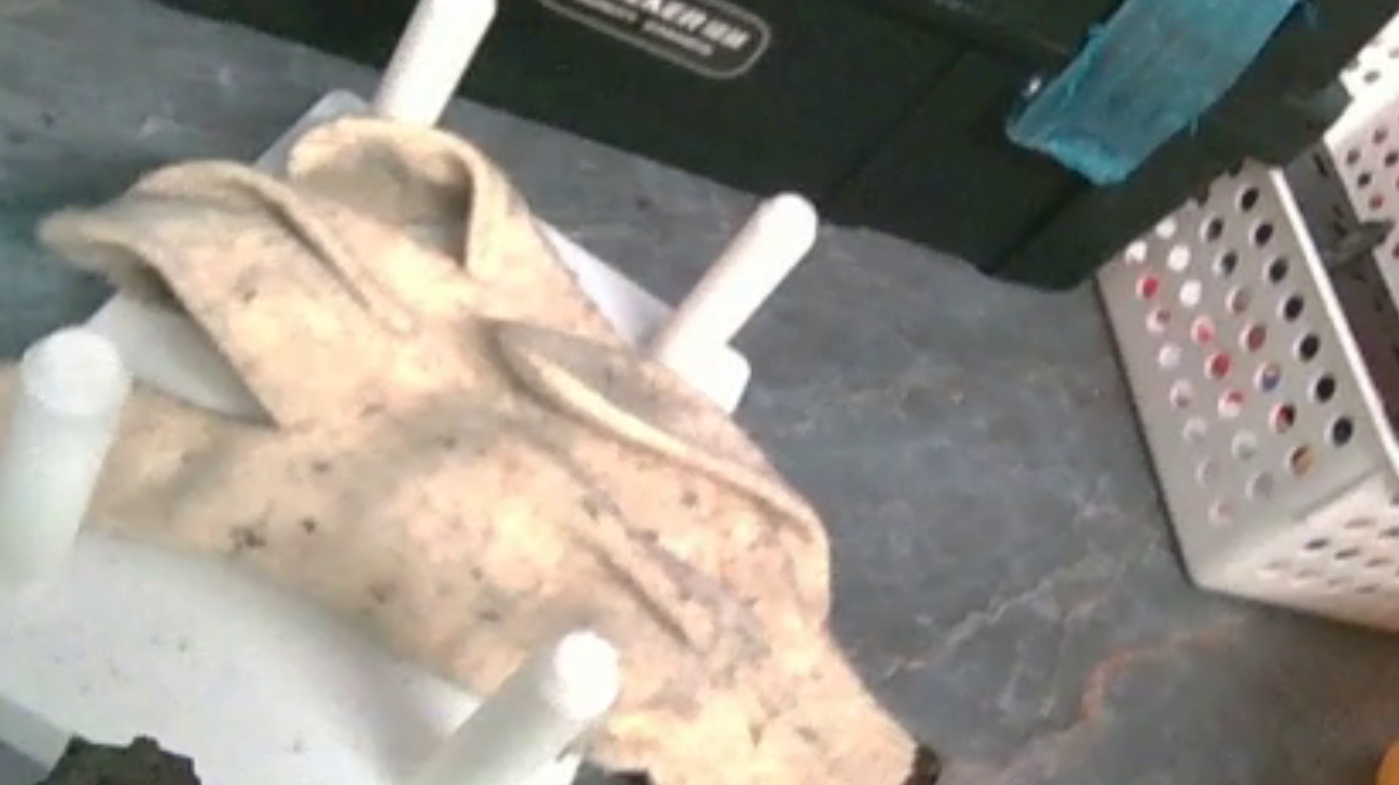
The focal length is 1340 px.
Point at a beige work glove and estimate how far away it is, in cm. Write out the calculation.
Position in the image: (476, 472)
Edge pixels: (94, 212), (932, 763)
Apparent size = sqrt((932 - 94)**2 + (763 - 212)**2) = 1003 px
Physical size ~ 21.1 cm
Depth = focal length * physical size / apparent size = 1340 * 21.1 / 1003 = 28.2 cm
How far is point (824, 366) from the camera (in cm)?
38.2
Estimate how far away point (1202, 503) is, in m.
0.412
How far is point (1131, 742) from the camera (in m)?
0.362
